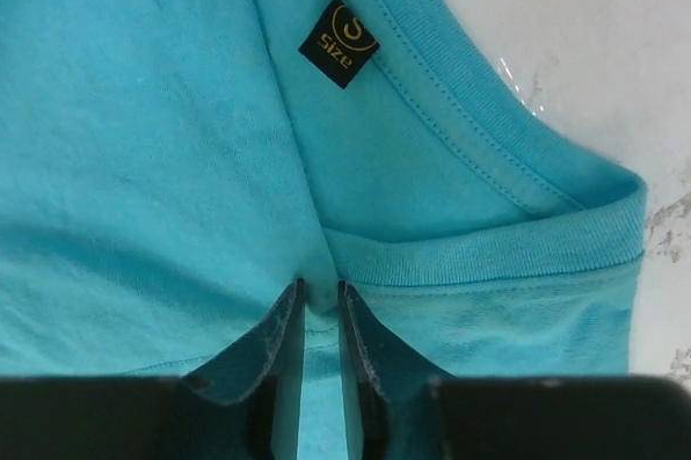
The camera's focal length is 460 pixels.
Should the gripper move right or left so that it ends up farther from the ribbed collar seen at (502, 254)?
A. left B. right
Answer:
A.
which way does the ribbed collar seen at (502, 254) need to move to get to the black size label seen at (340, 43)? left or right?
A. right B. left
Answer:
B.
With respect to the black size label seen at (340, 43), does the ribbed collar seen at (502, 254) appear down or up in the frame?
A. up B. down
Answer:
B.
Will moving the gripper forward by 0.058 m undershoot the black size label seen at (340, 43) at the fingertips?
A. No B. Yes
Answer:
A.
